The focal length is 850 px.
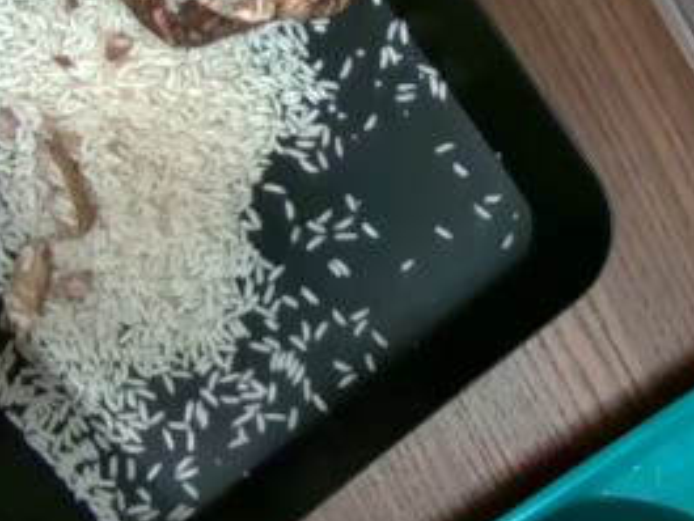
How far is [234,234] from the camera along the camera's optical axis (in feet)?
0.863

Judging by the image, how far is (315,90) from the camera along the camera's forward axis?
0.264 meters

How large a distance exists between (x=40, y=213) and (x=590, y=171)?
15.9 centimetres

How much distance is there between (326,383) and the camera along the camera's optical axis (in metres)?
0.269

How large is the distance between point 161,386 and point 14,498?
49 mm

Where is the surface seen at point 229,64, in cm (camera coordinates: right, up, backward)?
(-3.5, 5.9, -26.0)

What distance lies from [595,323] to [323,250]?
95 mm

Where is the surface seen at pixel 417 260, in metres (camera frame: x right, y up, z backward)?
(0.023, 0.000, -0.270)

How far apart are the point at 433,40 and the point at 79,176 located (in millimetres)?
112

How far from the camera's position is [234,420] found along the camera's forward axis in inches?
10.48

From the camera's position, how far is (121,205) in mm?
259

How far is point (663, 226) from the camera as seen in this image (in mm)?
281

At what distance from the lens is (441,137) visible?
26.9 cm

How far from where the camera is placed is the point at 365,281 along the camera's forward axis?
10.58 inches

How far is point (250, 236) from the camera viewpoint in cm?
26.4

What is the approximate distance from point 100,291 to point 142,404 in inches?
1.42

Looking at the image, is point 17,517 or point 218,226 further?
point 218,226

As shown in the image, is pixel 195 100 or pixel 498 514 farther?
pixel 498 514

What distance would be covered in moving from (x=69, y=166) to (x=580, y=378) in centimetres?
17.4

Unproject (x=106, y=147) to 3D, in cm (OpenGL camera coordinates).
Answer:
(-7.0, 3.3, -25.7)

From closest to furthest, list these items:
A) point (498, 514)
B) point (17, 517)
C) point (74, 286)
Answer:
point (17, 517) < point (74, 286) < point (498, 514)

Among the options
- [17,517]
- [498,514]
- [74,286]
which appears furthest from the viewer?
[498,514]

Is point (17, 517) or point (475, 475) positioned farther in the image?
point (475, 475)
